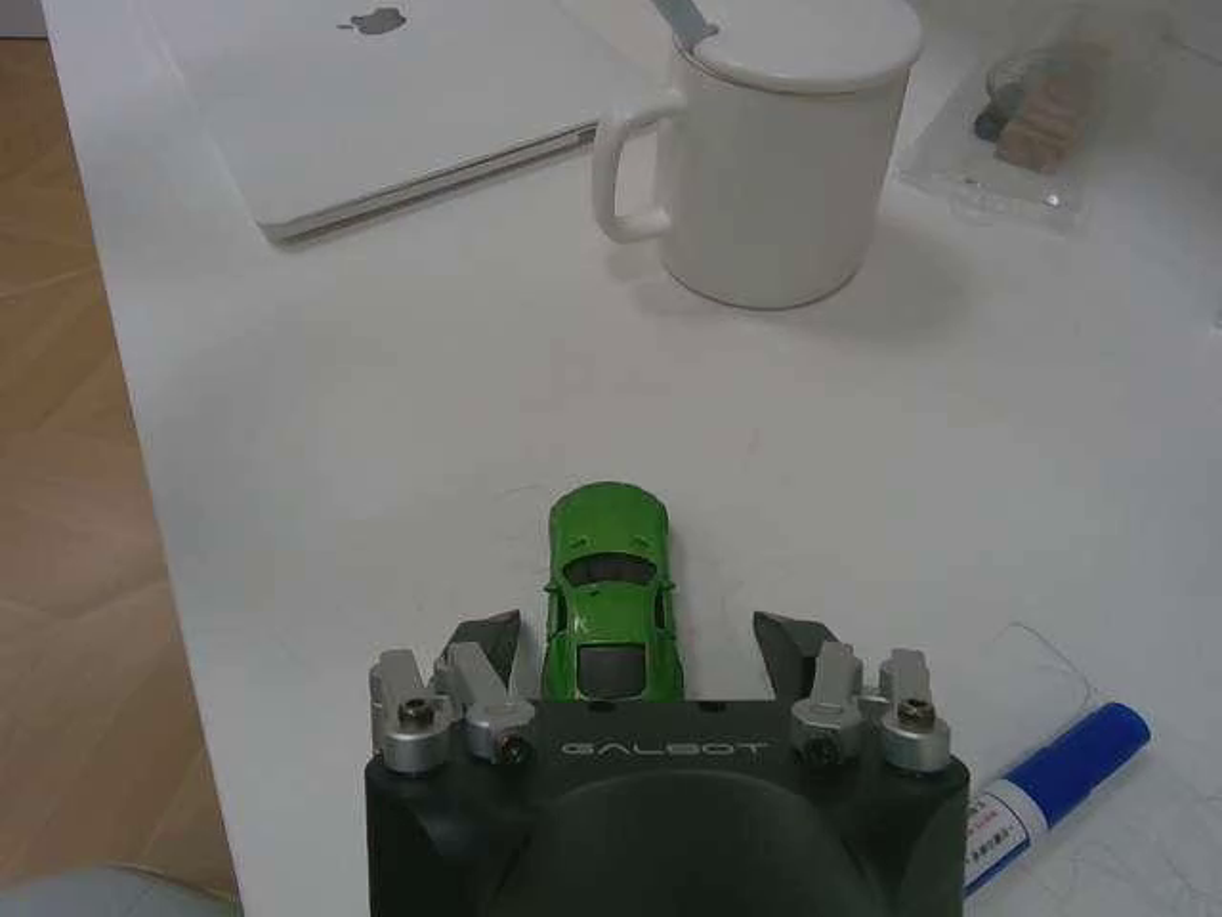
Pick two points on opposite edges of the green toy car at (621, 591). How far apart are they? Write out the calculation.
True size ≈ 3.7 cm
Edge pixels: (547, 591), (673, 591)
Apparent size = 673 - 547 = 126 px
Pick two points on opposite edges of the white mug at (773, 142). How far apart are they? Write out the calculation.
True size ≈ 9.5 cm
Edge pixels: (642, 109), (887, 171)
Apparent size = √((887 - 642)² + (171 - 109)²) = 253 px
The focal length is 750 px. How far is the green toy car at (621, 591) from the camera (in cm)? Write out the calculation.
Distance = focal length · true size / apparent size = 750 · 3.7 / 126 = 22.0 cm
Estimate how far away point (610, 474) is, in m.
0.264
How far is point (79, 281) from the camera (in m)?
1.484
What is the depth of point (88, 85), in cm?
42.0
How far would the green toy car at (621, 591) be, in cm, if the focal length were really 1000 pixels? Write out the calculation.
Distance = focal length · true size / apparent size = 1000 · 3.7 / 126 = 29.4 cm
